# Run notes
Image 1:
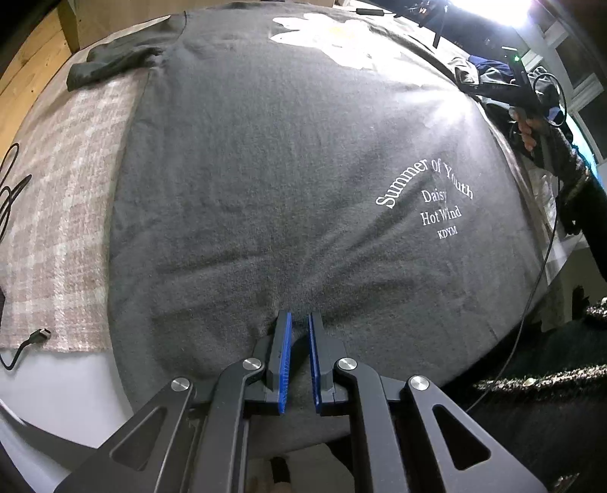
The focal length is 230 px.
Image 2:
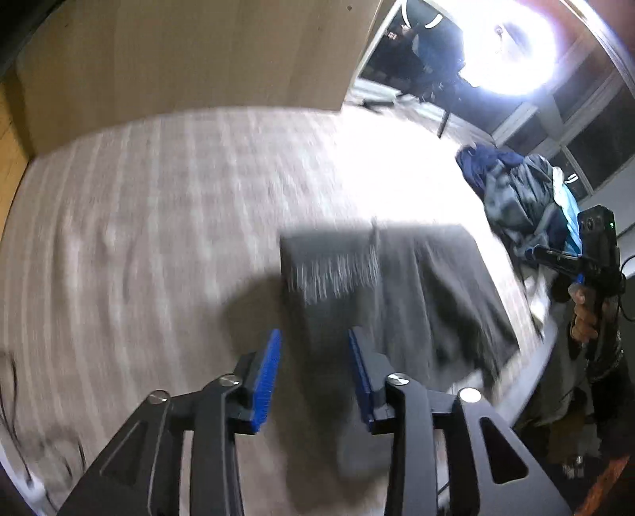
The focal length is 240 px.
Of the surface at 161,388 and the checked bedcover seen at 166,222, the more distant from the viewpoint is the checked bedcover seen at 166,222.
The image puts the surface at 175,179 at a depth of 8.3 in.
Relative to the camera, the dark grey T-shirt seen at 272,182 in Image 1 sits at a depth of 6.1 in.
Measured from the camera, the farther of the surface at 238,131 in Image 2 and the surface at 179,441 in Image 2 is the surface at 238,131 in Image 2.
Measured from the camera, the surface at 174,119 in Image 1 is 5.9 in away.
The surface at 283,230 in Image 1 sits 5.8 in from the camera.
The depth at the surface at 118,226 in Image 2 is 6.7 in.
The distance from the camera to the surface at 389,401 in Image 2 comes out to 2.6 in.
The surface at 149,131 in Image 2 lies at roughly 8.6 in from the camera.
